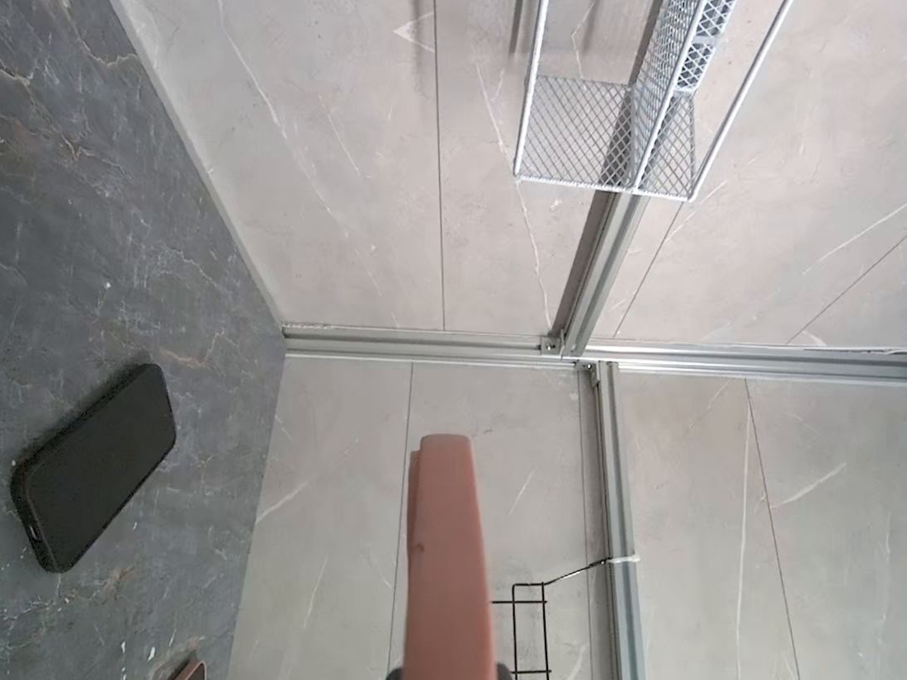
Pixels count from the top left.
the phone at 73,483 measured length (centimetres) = 14.8
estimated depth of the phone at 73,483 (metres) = 0.355
